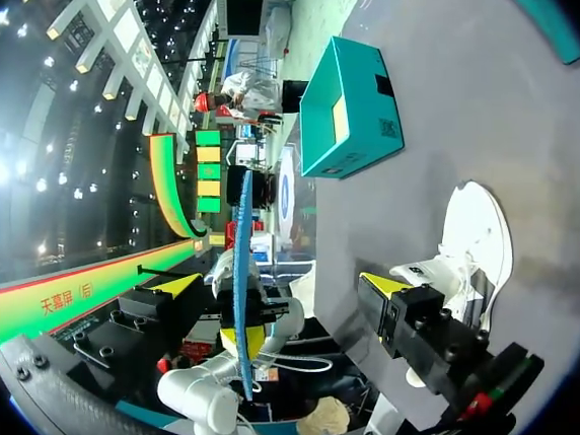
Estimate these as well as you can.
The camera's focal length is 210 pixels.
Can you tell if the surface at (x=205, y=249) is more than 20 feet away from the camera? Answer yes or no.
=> yes
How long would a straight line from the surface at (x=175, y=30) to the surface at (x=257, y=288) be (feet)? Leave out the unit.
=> 31.3
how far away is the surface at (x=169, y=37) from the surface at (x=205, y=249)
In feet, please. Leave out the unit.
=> 28.5
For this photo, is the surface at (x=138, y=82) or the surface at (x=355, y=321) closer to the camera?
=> surface at (x=355, y=321)
